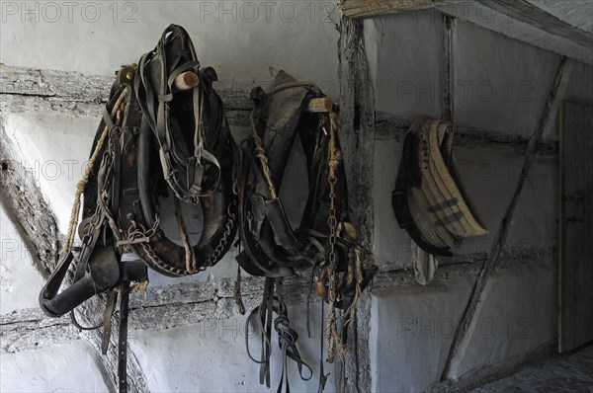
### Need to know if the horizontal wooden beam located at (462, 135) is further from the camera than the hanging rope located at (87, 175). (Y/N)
Y.

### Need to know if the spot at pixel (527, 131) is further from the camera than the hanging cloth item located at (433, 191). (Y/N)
Y.

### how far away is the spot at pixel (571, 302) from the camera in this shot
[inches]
Depth: 127.4 in.

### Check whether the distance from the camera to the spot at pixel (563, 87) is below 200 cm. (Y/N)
N.

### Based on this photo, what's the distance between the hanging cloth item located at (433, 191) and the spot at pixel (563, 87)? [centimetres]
Somewhere around 142.2 cm.

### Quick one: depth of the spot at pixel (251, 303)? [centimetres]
Somewhere near 210.4 cm.

